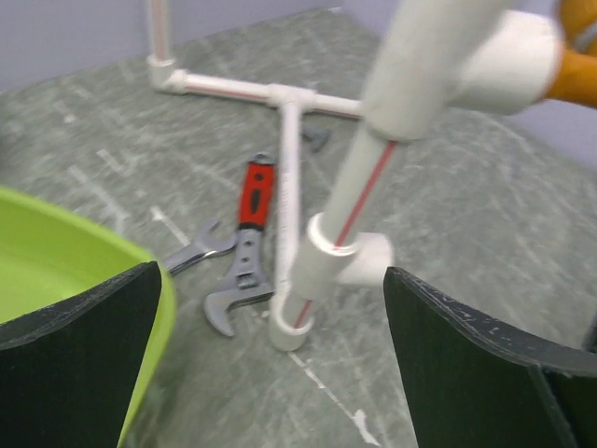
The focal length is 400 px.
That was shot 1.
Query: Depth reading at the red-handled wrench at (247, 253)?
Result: ~42.0cm
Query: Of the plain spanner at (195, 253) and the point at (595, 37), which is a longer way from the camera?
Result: The plain spanner at (195, 253)
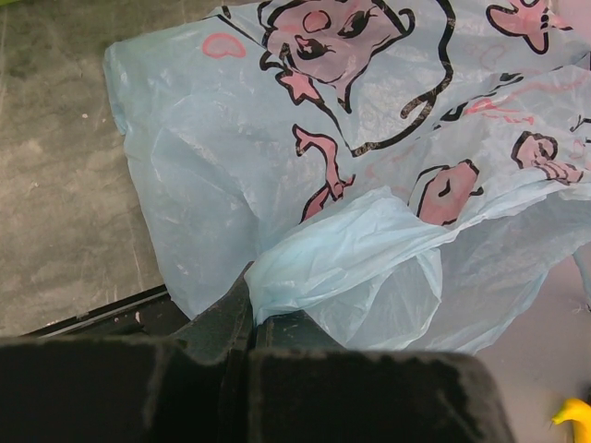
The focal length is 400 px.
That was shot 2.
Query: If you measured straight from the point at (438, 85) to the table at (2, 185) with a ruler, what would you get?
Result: ~26.6cm
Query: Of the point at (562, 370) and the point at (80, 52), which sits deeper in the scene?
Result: The point at (562, 370)
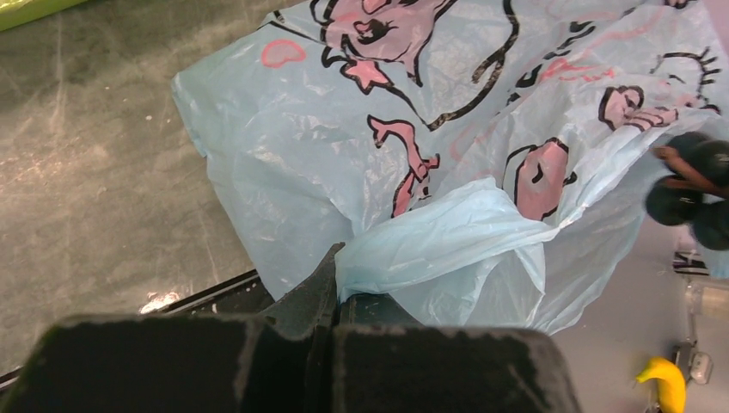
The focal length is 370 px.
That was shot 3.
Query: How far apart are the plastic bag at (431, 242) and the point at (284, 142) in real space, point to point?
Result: ~11.5cm
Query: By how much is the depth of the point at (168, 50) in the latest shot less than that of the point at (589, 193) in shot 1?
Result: 39.9cm
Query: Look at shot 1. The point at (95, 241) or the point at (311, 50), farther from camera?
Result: The point at (311, 50)
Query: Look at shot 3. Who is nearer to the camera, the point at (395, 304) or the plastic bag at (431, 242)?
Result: The point at (395, 304)
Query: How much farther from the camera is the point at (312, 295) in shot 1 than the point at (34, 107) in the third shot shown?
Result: 7.2cm
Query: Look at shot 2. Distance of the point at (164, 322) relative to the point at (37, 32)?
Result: ~19.4cm
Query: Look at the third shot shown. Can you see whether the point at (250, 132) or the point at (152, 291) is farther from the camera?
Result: The point at (152, 291)
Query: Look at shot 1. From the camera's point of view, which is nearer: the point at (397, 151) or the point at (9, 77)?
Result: The point at (397, 151)
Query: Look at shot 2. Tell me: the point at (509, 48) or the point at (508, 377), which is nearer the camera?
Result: The point at (509, 48)
